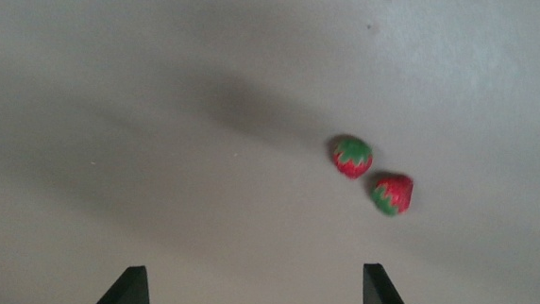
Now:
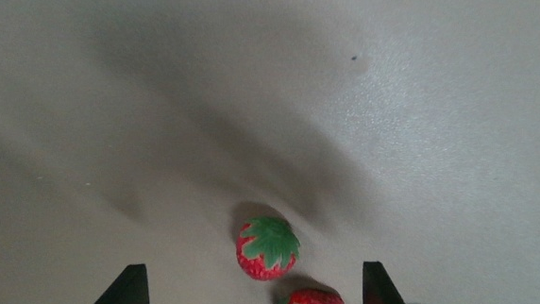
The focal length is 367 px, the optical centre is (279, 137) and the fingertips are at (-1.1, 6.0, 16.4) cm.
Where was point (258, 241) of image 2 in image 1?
[346, 152]
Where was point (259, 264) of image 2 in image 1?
[350, 165]
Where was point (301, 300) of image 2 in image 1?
[384, 182]
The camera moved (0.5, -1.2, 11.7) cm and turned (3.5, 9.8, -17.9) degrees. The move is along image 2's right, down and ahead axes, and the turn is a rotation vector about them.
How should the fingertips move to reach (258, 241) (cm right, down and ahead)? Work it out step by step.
Same point in image 1: (346, 152)
Lens distortion: small
With the camera's turn undone = (346, 152) rotated by (-3.5, -9.8, 17.9) degrees = (272, 184)
Shift in y = 184 - 241 = -57 px
Pixels from centre = 184 - 137 = 47 px
Depth = (focal length * move down - pixels from centre * move ahead) / shift = (367 * (-1.2) - 47 * 11.7) / (-57) = (-440.4 - 549.9) / (-57) = -990.3 / (-57) = 17.4 cm
Right of the camera = (x - centre x) * depth / focal length = (258 - 279) * 17.4 / 367 = -1.0 cm
Down from the camera = (y - centre y) * depth / focal length = (241 - 137) * 17.4 / 367 = 4.9 cm
From the fingertips = (right, down, depth) - fingertips = (-1.0, 4.9, 17.4) - (-1.1, 6.0, 16.4) = (0.1, -1.1, 1.0) cm
Between the fingers? maybe
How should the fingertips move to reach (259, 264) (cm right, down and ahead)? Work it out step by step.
Same point in image 1: (350, 165)
Lens distortion: small
With the camera's turn undone = (350, 165) rotated by (-3.5, -9.8, 17.9) degrees = (272, 197)
Shift in y = 197 - 264 = -67 px
Pixels from centre = 197 - 137 = 60 px
Depth = (focal length * move down - pixels from centre * move ahead) / shift = (367 * (-1.2) - 60 * 11.7) / (-67) = (-440.4 - 702) / (-67) = -1142.4 / (-67) = 17.1 cm
Right of the camera = (x - centre x) * depth / focal length = (259 - 279) * 17.1 / 367 = -0.9 cm
Down from the camera = (y - centre y) * depth / focal length = (264 - 137) * 17.1 / 367 = 5.9 cm
From the fingertips = (right, down, depth) - fingertips = (-0.9, 5.9, 17.1) - (-1.1, 6.0, 16.4) = (0.2, -0.1, 0.7) cm
Between the fingers? maybe
